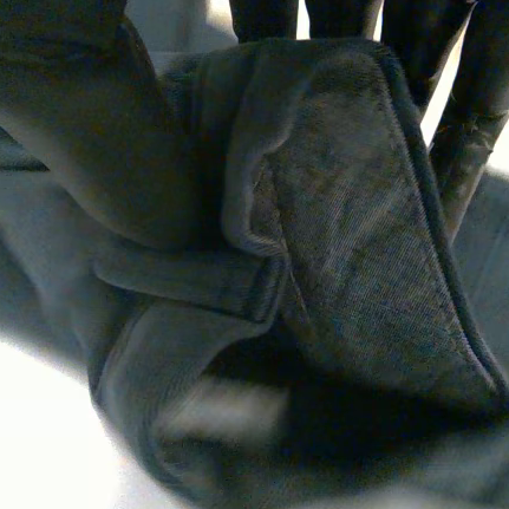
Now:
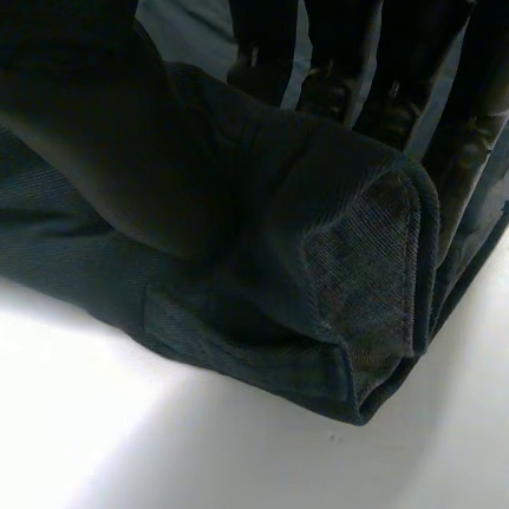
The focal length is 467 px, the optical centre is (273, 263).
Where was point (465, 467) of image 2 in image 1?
out of view
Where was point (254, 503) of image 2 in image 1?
out of view
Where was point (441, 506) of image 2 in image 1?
out of view
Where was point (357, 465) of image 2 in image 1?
out of view
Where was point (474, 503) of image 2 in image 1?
out of view
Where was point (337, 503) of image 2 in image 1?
out of view
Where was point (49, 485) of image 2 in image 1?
out of view
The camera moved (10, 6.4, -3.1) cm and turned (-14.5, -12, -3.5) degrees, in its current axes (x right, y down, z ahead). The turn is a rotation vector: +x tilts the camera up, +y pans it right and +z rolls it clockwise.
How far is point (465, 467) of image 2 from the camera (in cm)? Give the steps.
Match in image 1: out of view, so can't triangulate
Depth by eye ≈ 11.3 cm
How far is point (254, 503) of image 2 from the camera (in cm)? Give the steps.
Match in image 1: out of view, so can't triangulate
Depth by eye ≈ 10.2 cm
